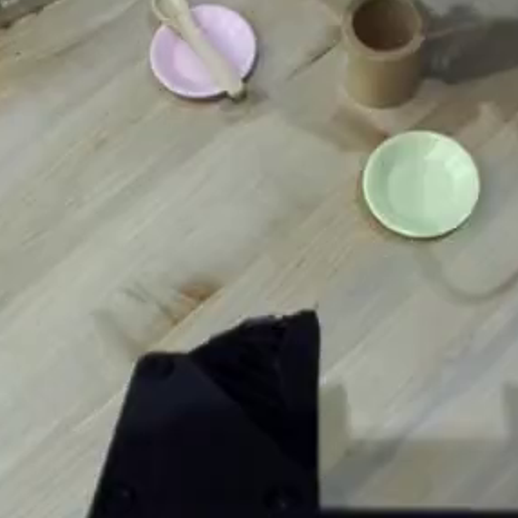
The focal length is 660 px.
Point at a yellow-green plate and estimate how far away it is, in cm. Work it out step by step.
Position in the image: (421, 176)
Opposite edges: (363, 184), (479, 184)
Size in the image = 479 - 363 = 116 px
Physical size ~ 7.9 cm
Distance = focal length * physical size / size in the image = 660 * 7.9 / 116 = 44.9 cm
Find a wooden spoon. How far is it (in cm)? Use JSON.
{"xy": [171, 6], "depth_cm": 50.2}
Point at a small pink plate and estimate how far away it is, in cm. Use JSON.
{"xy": [178, 69], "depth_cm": 49.3}
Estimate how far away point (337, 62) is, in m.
0.50
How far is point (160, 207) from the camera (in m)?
0.47
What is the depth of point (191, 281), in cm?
45.1
